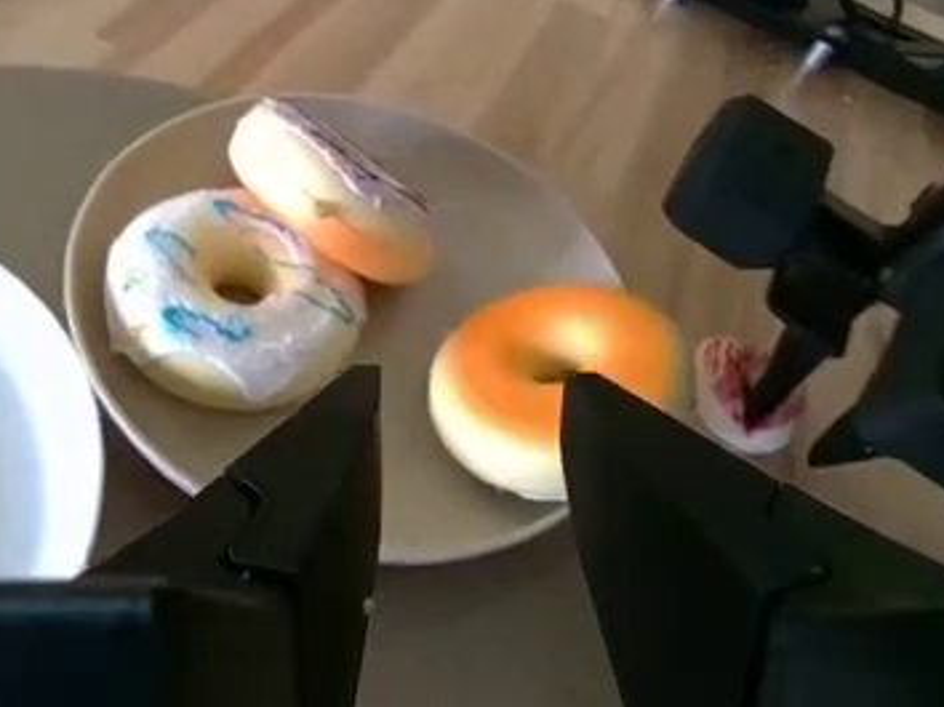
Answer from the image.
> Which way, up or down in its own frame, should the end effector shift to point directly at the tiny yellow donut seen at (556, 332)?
down
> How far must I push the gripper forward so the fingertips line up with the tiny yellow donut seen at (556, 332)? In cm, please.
approx. 16.5 cm
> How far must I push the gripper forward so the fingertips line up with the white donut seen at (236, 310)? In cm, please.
approx. 14.8 cm
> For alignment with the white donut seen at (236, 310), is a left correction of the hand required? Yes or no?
yes
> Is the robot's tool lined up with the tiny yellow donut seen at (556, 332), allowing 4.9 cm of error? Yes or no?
no
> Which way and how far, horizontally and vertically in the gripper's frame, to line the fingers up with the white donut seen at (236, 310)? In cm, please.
6.5 cm to the left, 4.8 cm down
